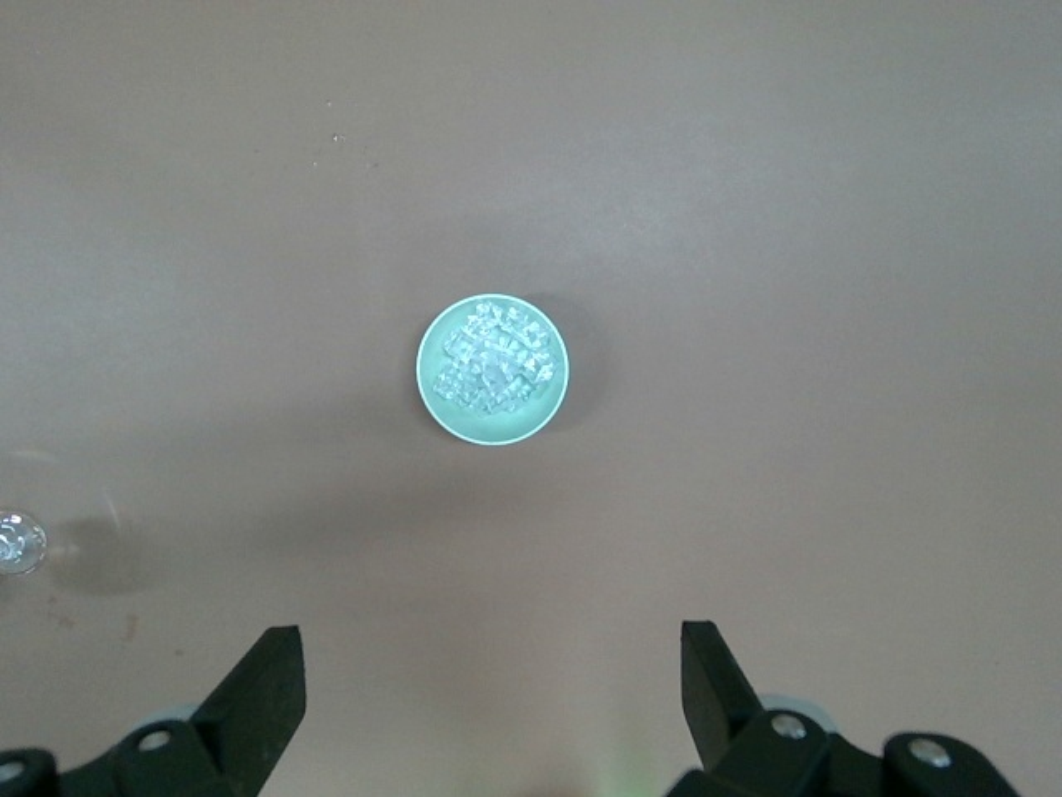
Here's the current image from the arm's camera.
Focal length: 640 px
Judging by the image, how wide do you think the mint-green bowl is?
13.5 cm

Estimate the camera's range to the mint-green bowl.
59.5 cm

